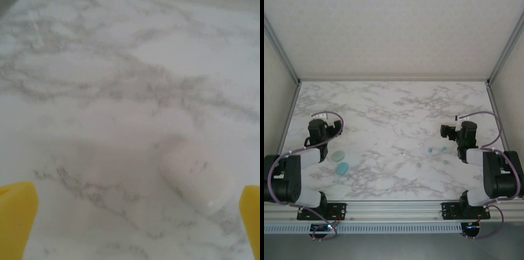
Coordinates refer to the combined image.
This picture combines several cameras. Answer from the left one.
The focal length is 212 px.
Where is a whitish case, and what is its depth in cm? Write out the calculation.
Pixel: (197, 175)
Opposite edges: (173, 149), (226, 202)
Apparent span = sqrt((226 - 173)^2 + (202 - 149)^2) = 75 px
Physical span ≈ 6.3 cm
Depth = focal length * physical span / apparent span = 212 * 6.3 / 75 = 17.8 cm
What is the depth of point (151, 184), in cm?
18.2
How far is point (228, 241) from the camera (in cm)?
16.2
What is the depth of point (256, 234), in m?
0.082
